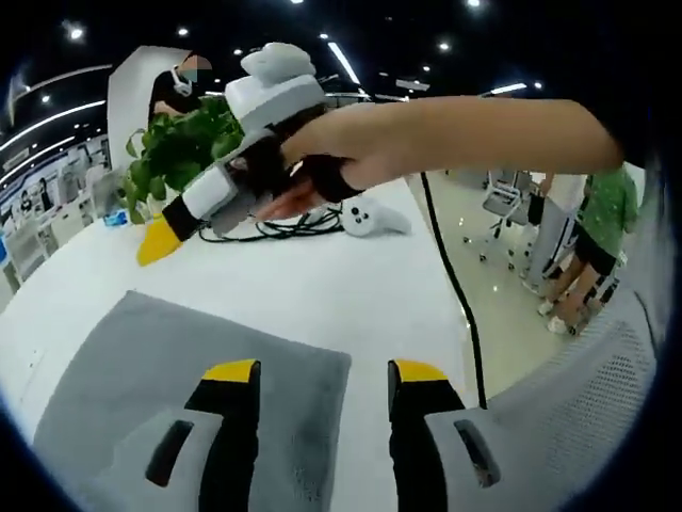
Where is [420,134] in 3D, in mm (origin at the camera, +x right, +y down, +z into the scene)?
(52, -75, 113)

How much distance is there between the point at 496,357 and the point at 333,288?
138.2cm

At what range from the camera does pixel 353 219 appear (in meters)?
0.411

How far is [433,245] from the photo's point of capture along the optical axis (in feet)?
1.316

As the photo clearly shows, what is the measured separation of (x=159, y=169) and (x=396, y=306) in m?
0.509

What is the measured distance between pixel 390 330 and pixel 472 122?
0.210 meters

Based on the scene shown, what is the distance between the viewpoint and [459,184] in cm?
450.4

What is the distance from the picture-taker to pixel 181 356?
0.181m

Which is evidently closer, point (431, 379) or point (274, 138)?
point (431, 379)

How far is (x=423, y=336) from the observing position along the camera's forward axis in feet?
0.740

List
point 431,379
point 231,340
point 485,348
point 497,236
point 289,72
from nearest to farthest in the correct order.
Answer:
point 431,379, point 289,72, point 231,340, point 485,348, point 497,236

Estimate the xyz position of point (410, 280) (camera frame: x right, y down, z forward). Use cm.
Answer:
(11.0, 2.9, 31.2)

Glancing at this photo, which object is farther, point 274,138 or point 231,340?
point 231,340

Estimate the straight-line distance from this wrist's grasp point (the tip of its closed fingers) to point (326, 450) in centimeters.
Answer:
9.3

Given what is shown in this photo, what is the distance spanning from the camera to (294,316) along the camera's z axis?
0.810ft

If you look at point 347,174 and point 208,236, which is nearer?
point 347,174

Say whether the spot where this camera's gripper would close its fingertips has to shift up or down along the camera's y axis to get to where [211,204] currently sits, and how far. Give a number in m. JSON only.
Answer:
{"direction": "up", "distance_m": 0.083}

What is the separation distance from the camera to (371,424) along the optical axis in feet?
0.478

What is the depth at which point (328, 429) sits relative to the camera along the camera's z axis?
0.466ft

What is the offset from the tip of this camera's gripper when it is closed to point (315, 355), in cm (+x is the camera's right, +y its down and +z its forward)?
(-1.5, 4.2, 8.0)

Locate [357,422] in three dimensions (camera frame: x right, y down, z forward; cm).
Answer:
(1.9, 13.1, 14.7)

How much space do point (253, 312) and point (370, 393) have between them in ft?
0.517

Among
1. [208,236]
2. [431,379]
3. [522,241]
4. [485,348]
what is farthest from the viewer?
[522,241]

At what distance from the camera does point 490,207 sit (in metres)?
1.699

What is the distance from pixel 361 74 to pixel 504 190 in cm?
462.3

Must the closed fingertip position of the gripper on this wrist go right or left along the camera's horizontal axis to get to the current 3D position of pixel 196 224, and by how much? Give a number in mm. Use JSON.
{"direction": "left", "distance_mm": 85}
